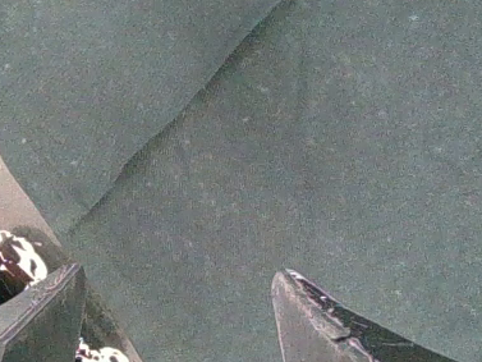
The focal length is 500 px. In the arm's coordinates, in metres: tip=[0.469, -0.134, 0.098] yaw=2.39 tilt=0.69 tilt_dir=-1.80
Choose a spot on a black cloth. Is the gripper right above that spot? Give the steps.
Black cloth: at (385, 146)
Spot straight below the gripper: (251, 212)
Error right in the picture ~ 0.053 m
Error up in the picture ~ 0.034 m
Picture right, in the arm's axes = (cos(yaw), sin(yaw)) = (cos(2.39), sin(2.39)) = (-0.731, 0.683)
Picture up, in the arm's axes = (-sin(yaw), cos(yaw)) = (-0.683, -0.731)
Move = error right * picture right + error up * picture up = 0.053 * (-0.731, 0.683) + 0.034 * (-0.683, -0.731) = (-0.062, 0.011) m
New position = tip + move = (0.469, -0.134) + (-0.062, 0.011) = (0.407, -0.123) m
Length of the move = sqrt((-0.062)**2 + 0.011**2) = 0.063 m
Lined up (within 0.02 m)? 0.063 >= 0.02, so no
